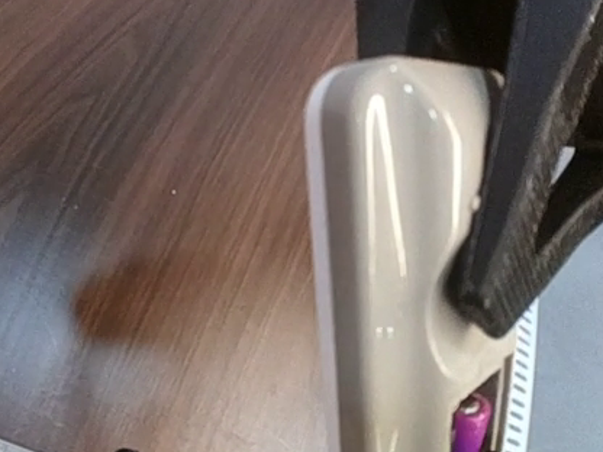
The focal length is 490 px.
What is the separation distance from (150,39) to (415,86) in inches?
12.00

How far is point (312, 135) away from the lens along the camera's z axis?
7.2 centimetres

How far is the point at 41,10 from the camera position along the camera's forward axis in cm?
28.4

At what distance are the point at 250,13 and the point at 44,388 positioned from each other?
0.323m

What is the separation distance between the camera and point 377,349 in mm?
72

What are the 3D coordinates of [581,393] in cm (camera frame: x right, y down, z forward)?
(27.1, 16.1, 40.0)

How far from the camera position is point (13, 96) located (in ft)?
0.831

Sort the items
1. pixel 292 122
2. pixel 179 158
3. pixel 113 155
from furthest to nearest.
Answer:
pixel 292 122 > pixel 179 158 > pixel 113 155

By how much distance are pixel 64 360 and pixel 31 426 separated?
3.8 cm

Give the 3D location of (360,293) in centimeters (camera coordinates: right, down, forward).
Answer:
(0.9, 1.0, 7.0)

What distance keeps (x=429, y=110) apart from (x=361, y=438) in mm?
53

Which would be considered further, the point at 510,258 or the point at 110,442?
the point at 110,442

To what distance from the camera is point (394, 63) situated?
0.067 meters

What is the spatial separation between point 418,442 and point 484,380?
26 millimetres

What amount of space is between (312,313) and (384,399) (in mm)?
225

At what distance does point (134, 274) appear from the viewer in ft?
0.827

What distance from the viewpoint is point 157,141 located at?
292 millimetres

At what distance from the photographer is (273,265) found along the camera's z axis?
0.297 meters

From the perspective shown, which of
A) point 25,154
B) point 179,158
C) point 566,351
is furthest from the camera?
point 566,351

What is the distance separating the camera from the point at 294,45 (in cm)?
39.3

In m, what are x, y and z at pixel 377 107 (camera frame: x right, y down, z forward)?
(0.010, -0.016, 0.066)

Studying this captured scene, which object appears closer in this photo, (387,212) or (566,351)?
(387,212)

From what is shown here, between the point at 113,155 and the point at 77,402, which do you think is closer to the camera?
the point at 77,402
